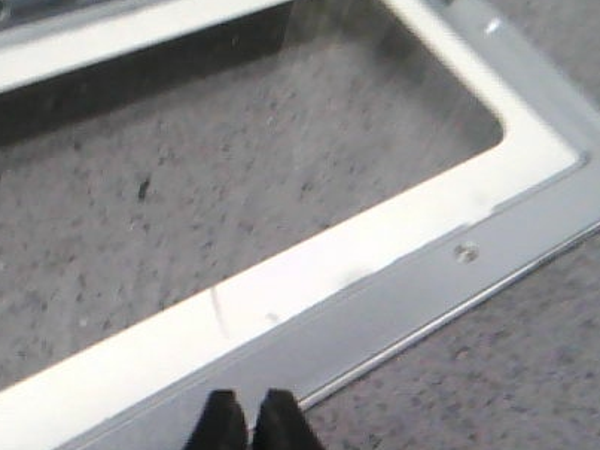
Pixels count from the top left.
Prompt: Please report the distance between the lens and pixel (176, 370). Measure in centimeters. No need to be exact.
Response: 18 centimeters.

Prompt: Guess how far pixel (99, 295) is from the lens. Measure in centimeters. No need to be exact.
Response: Looks like 22 centimeters.

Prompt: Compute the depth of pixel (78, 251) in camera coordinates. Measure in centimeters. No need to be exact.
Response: 23 centimeters from the camera.

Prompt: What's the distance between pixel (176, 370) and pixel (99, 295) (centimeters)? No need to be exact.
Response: Roughly 5 centimeters in a straight line.

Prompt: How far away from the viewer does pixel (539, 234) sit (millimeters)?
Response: About 212 millimeters.

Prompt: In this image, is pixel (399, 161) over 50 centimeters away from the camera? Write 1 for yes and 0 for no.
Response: 0

